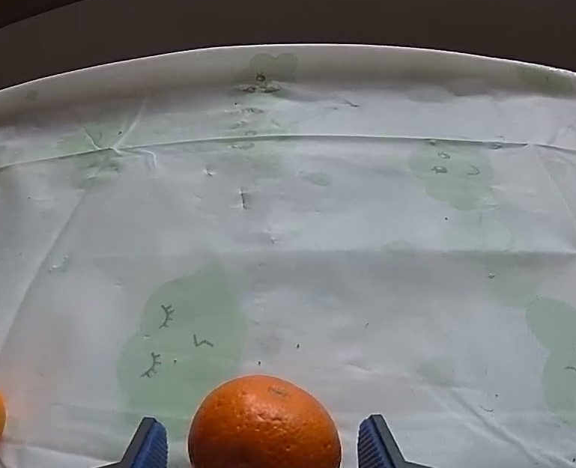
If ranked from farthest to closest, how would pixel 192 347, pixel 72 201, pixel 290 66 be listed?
pixel 290 66 → pixel 72 201 → pixel 192 347

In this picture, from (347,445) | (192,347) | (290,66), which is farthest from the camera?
(290,66)

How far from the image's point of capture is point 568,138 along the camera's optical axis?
0.255 meters

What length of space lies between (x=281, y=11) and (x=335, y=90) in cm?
32.7

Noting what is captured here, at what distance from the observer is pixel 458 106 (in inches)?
11.23

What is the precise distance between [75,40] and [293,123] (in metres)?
0.495

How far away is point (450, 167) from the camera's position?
0.755ft

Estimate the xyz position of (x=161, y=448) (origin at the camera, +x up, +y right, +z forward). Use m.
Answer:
(-0.054, -0.033, 0.106)

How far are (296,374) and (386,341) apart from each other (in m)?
0.033

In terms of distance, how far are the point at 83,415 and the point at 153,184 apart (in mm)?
133

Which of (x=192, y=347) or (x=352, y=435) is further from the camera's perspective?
(x=192, y=347)

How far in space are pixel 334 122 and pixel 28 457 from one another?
0.233 metres

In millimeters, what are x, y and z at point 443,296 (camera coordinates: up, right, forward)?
(-22, 58, 166)

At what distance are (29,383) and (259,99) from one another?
0.745 ft

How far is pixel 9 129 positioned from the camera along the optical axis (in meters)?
0.331

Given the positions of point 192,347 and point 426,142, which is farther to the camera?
point 426,142

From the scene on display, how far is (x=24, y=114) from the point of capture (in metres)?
0.336

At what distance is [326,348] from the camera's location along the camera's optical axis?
152mm

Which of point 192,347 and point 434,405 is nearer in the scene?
point 434,405

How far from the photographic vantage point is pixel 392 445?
9.5cm

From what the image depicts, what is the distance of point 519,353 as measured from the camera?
0.144 m

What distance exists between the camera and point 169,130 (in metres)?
0.281

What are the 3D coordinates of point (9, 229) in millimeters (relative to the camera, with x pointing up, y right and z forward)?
(8, -154, 224)
